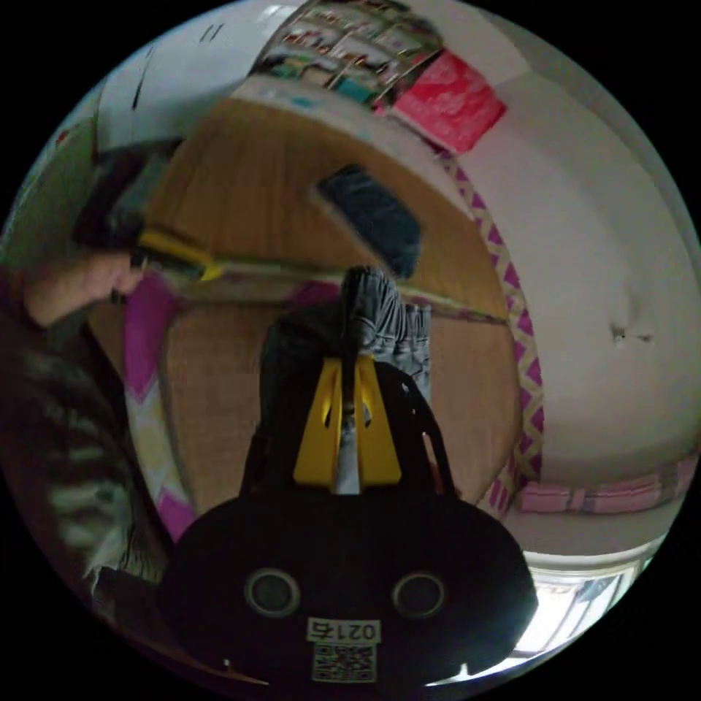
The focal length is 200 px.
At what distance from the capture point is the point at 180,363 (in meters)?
0.277

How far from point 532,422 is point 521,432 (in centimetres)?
23.5

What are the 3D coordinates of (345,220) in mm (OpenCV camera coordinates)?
(-20, -355, 479)

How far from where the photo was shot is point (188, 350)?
28.7cm

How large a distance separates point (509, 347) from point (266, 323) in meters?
1.415

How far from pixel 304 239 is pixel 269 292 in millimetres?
156

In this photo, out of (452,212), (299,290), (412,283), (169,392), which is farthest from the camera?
(452,212)

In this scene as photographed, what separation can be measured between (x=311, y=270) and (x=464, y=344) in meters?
0.616

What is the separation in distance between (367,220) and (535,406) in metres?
1.711

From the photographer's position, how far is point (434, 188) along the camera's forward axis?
103.4cm

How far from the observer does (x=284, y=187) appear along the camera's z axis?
1.345ft

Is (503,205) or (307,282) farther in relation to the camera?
(503,205)

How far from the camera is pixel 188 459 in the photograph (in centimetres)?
25.3

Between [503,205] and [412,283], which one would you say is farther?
[503,205]

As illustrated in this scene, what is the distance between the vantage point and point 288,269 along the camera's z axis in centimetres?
38.7

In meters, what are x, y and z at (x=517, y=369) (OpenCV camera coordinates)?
(1.169, 0.096, 1.196)

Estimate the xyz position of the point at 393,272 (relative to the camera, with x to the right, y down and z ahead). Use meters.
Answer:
(0.112, -0.231, 0.544)

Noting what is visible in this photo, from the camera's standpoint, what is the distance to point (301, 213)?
42.6cm

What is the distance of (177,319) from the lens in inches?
11.05

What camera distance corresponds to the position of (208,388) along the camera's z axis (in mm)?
297

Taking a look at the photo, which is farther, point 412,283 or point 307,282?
point 412,283

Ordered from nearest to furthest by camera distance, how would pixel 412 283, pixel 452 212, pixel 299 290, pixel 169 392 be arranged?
pixel 169 392, pixel 299 290, pixel 412 283, pixel 452 212

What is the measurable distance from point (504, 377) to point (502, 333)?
0.933 ft
